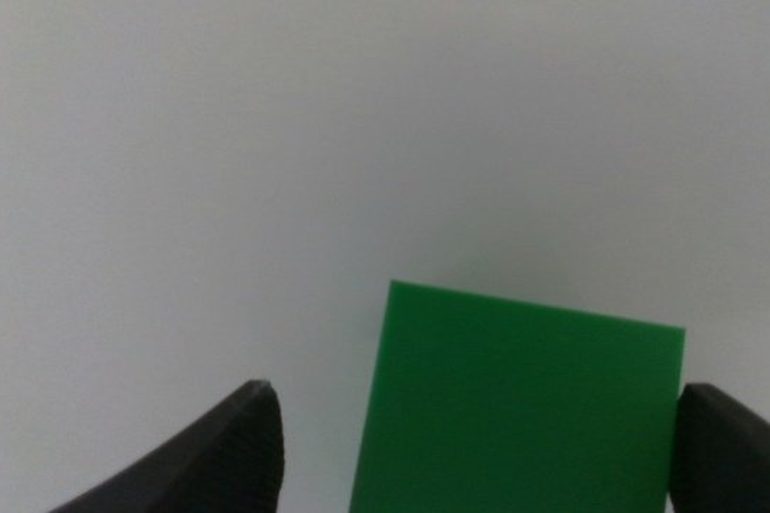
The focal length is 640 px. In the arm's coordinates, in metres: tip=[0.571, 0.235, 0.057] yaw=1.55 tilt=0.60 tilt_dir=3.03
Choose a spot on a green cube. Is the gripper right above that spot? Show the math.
Green cube: pixel (515, 399)
Spot straight below the gripper: (474, 433)
Error right in the image ≈ 0.006 m
Error up in the image ≈ 0.005 m
Image right, in the arm's axes = (cos(yaw), sin(yaw)) = (cos(1.55), sin(1.55)) = (0.021, 1.000)
Image up, in the arm's axes = (-sin(yaw), cos(yaw)) = (-1.000, 0.021)
Move = error right × image right + error up × image up = 0.006 × (0.021, 1.000) + 0.005 × (-1.000, 0.021) = (-0.005, 0.006) m
New position = tip + move = (0.571, 0.235) + (-0.005, 0.006) = (0.566, 0.241) m
Distance to move = √((-0.005)² + 0.006²) = 0.008 m
Lined up (within 0.02 m)? 0.008 < 0.02, so yes
